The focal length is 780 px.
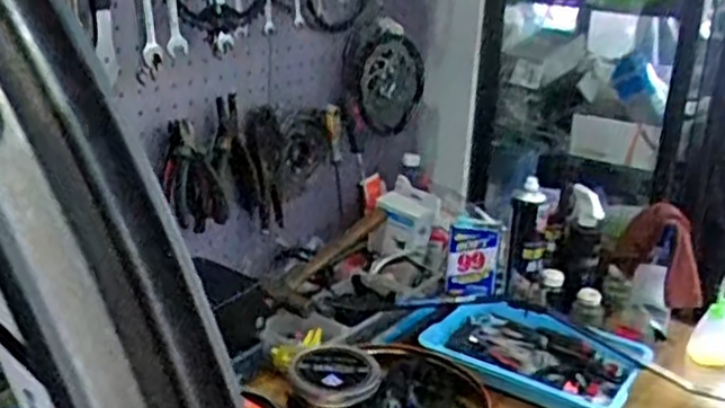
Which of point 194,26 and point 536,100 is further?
point 536,100

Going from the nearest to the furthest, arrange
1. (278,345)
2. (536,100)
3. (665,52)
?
(278,345) < (536,100) < (665,52)

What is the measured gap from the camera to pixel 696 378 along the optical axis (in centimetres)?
130.8

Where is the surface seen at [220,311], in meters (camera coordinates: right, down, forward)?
(-0.217, 0.164, 1.183)

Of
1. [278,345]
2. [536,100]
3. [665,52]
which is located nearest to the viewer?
[278,345]

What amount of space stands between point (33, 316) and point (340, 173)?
1.973 feet

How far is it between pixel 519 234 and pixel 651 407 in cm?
35.2

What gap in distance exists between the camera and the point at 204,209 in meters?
1.189

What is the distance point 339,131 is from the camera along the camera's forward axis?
4.525 ft

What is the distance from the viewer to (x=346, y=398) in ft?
3.364

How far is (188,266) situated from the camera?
116.3 cm

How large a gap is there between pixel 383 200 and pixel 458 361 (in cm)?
40.2

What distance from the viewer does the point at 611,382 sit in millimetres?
1232

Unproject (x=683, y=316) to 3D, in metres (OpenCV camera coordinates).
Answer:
(0.607, 0.211, 1.468)

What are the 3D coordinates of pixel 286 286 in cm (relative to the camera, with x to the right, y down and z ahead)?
(-12.6, 13.7, 128.8)

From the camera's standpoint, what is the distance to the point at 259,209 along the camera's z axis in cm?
129.0

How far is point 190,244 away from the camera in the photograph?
1176 millimetres

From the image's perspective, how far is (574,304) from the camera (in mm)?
1453

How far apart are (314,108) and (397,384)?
0.489m

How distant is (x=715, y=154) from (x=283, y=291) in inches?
66.22

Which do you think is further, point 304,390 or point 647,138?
point 647,138

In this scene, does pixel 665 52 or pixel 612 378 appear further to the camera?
pixel 665 52

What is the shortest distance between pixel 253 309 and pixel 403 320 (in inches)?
10.22
